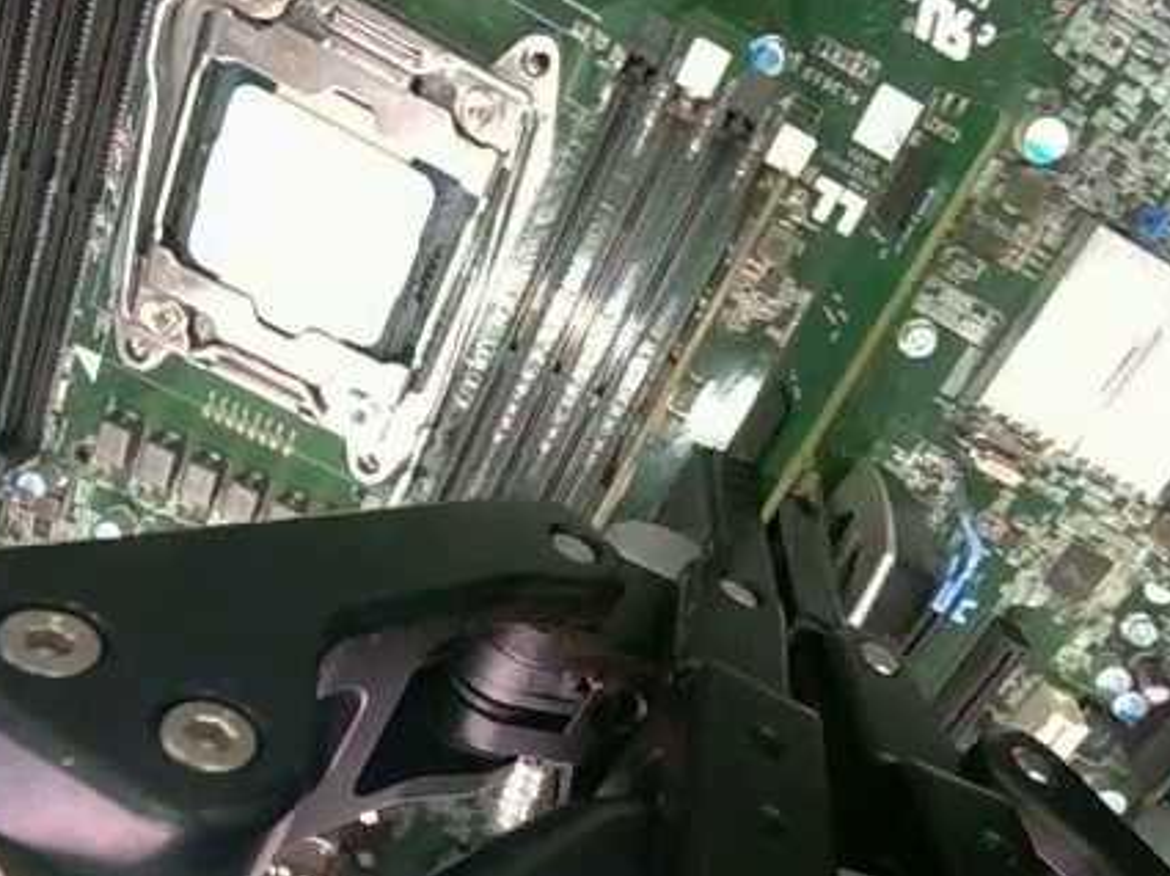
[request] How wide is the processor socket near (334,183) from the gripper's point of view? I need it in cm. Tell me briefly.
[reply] The width across the processor socket near (334,183) works out to 8cm.
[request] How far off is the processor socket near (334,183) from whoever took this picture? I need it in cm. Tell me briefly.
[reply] The processor socket near (334,183) lies at roughly 21cm from the camera.
